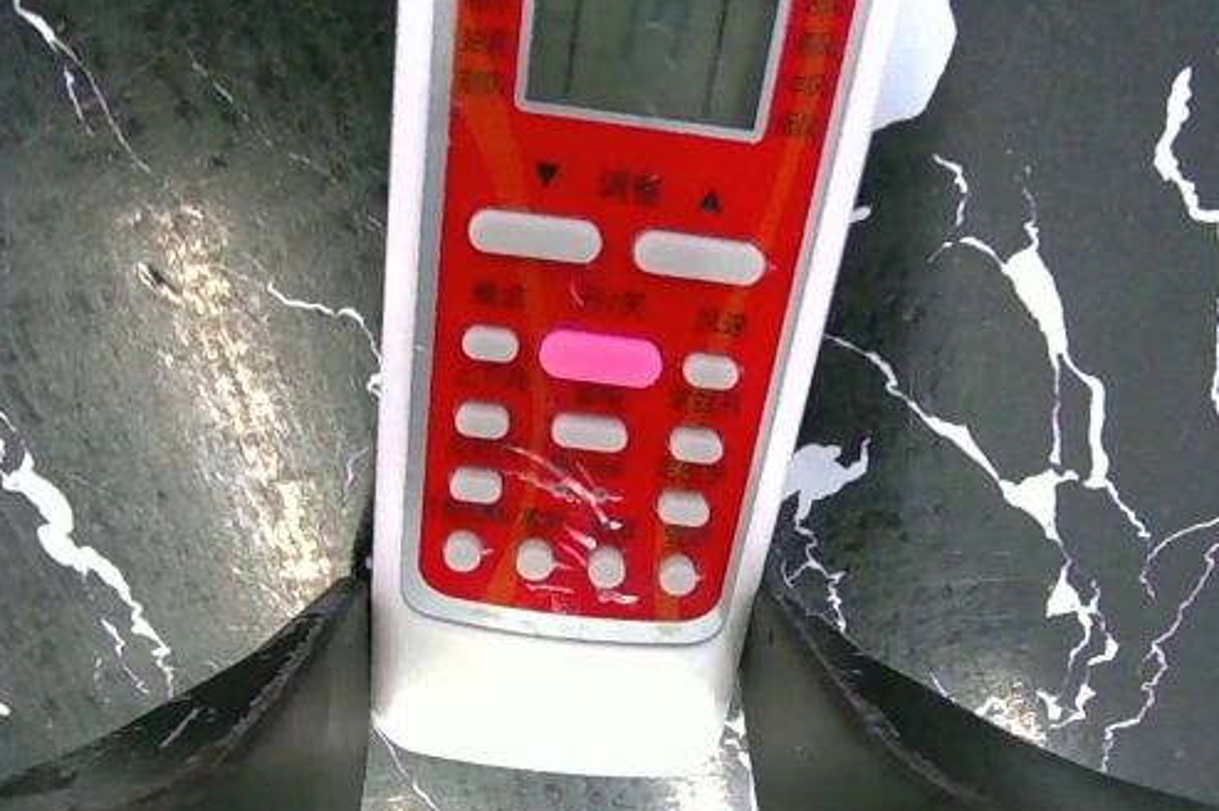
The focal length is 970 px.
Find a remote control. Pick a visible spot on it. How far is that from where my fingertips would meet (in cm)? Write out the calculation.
Where the fingertips would meet: at (564, 606), depth ≈ 14.9 cm
Remote control: at (641, 60), depth ≈ 10.1 cm
Ahead = object depth - fingertip depth = 10.1 - 14.9 = -4.8 cm
Right of the fingertips ≈ 0.9 cm
Down from the fingertips ≈ -6.3 cm
Straight-line distance = √(ahead² + right² + down²) = √((-4.8)² + 0.9² + (-6.3)²) = 8.0 cm
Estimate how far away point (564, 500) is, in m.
0.124
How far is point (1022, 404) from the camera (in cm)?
13.9
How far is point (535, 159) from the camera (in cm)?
10.6
